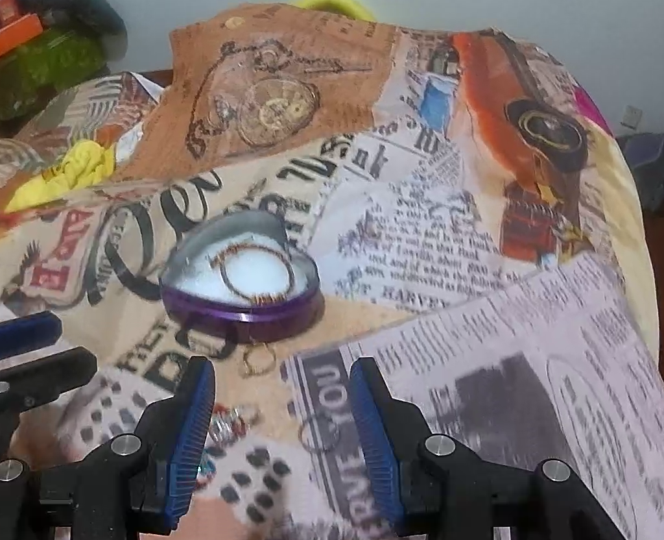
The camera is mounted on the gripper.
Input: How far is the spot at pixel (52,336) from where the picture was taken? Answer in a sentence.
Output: From the look of it, the spot at pixel (52,336) is 16.2 centimeters from the camera.
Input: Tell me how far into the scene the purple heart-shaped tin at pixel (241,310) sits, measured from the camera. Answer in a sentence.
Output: From the viewpoint of this photo, the purple heart-shaped tin at pixel (241,310) is 22.6 centimeters away.
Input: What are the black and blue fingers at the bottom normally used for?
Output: Gripping and picking up objects
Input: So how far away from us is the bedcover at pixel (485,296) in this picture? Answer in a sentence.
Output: From the viewpoint of this photo, the bedcover at pixel (485,296) is 26.9 centimeters away.
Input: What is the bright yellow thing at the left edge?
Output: It looks like a crumpled piece of yellow cloth or plastic.
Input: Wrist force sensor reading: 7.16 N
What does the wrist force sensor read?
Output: The wrist force sensor reads 7.16 N.
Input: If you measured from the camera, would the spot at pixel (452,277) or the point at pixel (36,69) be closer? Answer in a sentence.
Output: Looking at the spot at pixel (452,277) and the point at pixel (36,69), the camera sits closer to the spot at pixel (452,277).
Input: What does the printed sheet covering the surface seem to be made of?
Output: It seems to be made of fabric.
